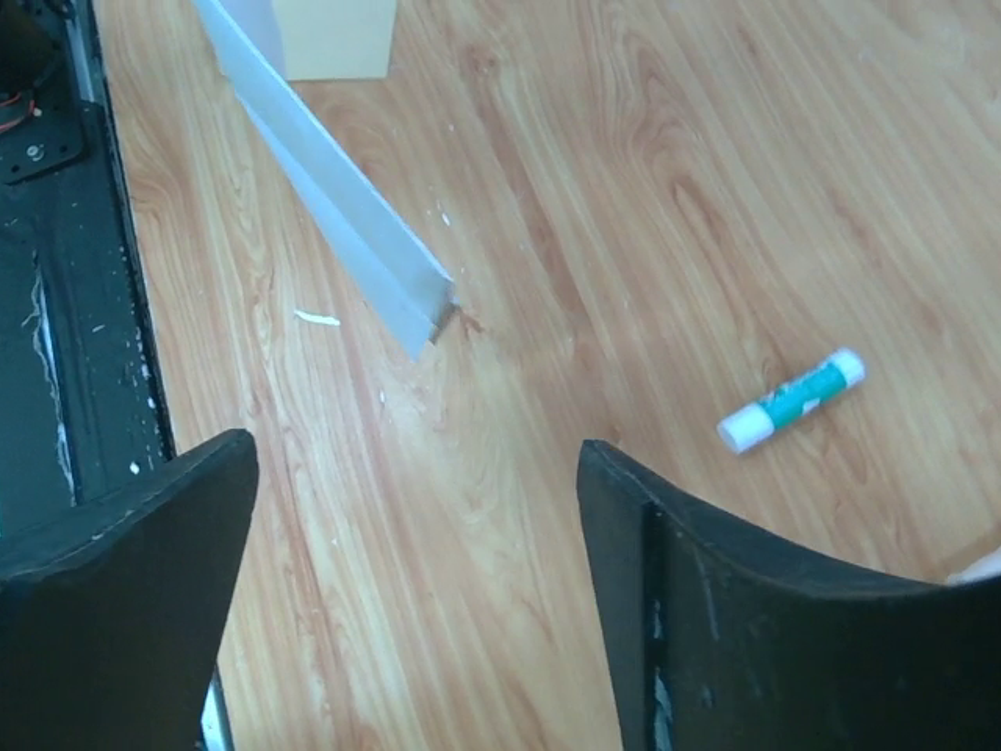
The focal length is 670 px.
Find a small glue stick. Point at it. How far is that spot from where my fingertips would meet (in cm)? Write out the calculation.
Where the fingertips would meet: pixel (413, 453), depth ≈ 14.9 cm
Small glue stick: pixel (785, 406), depth ≈ 36.0 cm
Forward = object depth - fingertip depth = 36.0 - 14.9 = 21.1 cm
Right of the fingertips ≈ 19.2 cm
Down from the fingertips ≈ 0.0 cm
Distance = √(forward² + right² + down²) = √(21.1² + 19.2² + 0.0²) = 28.5 cm
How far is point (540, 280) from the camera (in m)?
0.421
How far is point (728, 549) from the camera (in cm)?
8.1
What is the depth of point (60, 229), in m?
0.486
